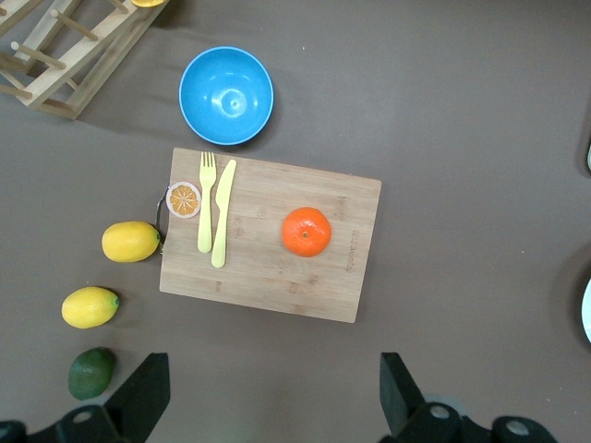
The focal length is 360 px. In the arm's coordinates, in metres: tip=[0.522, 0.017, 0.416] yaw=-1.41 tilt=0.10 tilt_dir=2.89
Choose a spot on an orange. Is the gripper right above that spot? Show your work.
Orange: pixel (307, 231)
Where the gripper would land: (301, 224)
Error right in the image ≈ 0.009 m
Error up in the image ≈ -0.009 m
Image right, in the arm's axes = (cos(yaw), sin(yaw)) = (cos(-1.41), sin(-1.41)) = (0.160, -0.987)
Image up, in the arm's axes = (-sin(yaw), cos(yaw)) = (0.987, 0.160)
Move = error right × image right + error up × image up = 0.009 × (0.160, -0.987) + (-0.009) × (0.987, 0.160) = (-0.007, -0.010) m
New position = tip + move = (0.522, 0.017) + (-0.007, -0.010) = (0.515, 0.007) m
Length of the move = √((-0.007)² + (-0.010)²) = 0.012 m
Lined up (within 0.02 m)? 0.012 < 0.02, so yes
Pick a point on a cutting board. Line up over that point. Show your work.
Cutting board: pixel (263, 276)
Where the gripper would land: (301, 224)
Error right in the image ≈ -0.065 m
Error up in the image ≈ -0.095 m
Image right, in the arm's axes = (cos(yaw), sin(yaw)) = (cos(-1.41), sin(-1.41)) = (0.160, -0.987)
Image up, in the arm's axes = (-sin(yaw), cos(yaw)) = (0.987, 0.160)
Move = error right × image right + error up × image up = -0.065 × (0.160, -0.987) + (-0.095) × (0.987, 0.160) = (-0.104, 0.049) m
New position = tip + move = (0.522, 0.017) + (-0.104, 0.049) = (0.418, 0.066) m
Length of the move = √((-0.104)² + 0.049²) = 0.115 m
Lined up before the move (within 0.02 m)? 0.115 ≥ 0.02, so no
